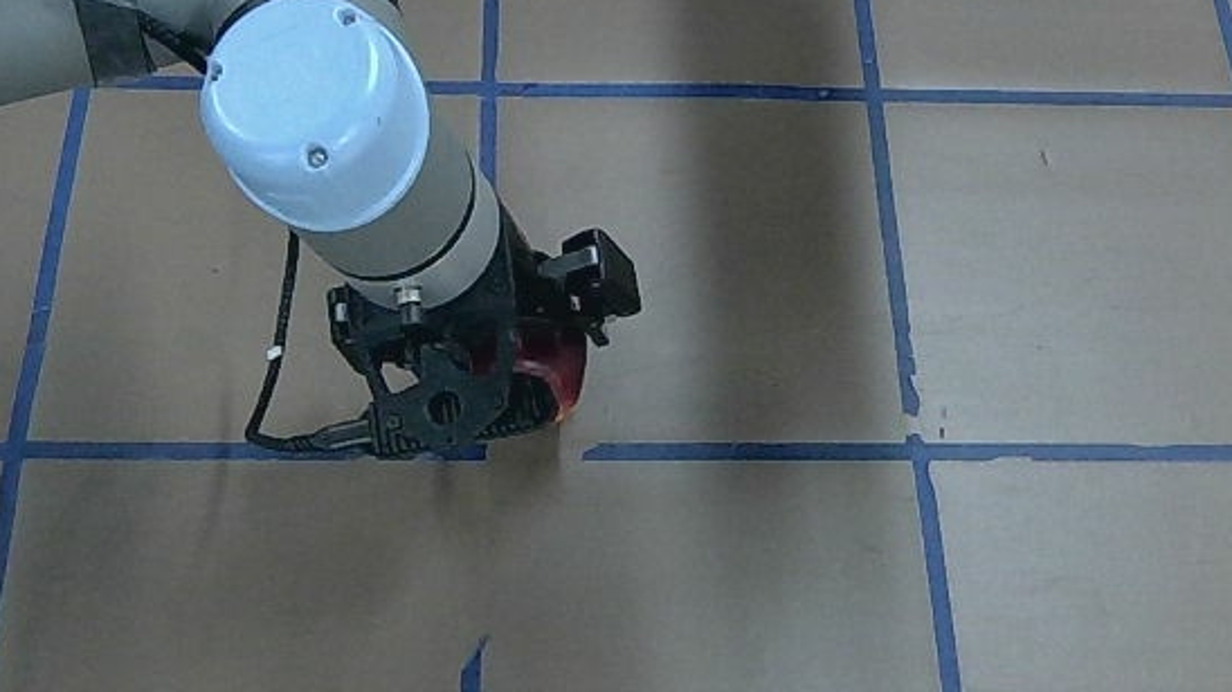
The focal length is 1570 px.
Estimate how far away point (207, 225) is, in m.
0.913
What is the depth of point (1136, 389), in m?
0.892
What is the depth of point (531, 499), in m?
0.837
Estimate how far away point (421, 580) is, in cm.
81.6
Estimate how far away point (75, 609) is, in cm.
79.9
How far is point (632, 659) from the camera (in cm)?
80.1
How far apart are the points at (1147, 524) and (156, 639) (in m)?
0.529
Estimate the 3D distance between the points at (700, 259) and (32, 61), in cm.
42.5
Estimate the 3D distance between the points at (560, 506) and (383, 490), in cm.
9.5
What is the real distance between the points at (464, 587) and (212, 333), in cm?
20.5
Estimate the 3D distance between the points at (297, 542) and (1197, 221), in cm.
56.0
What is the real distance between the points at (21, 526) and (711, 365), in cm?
38.0
